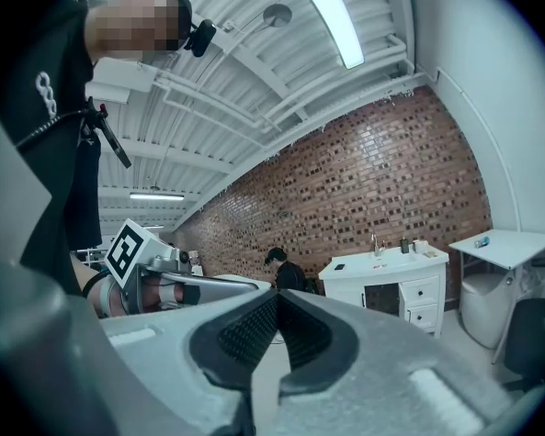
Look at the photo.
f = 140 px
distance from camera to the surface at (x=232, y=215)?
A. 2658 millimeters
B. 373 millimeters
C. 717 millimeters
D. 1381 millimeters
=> A
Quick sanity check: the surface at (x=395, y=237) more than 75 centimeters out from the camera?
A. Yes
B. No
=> A
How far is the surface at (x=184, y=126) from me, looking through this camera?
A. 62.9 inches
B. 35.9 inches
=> A
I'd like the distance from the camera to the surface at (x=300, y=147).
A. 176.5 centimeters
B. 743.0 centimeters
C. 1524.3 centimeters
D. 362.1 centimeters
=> A
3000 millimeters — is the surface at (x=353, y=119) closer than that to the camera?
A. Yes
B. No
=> A
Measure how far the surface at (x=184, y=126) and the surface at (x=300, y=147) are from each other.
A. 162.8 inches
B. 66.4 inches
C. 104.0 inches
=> B
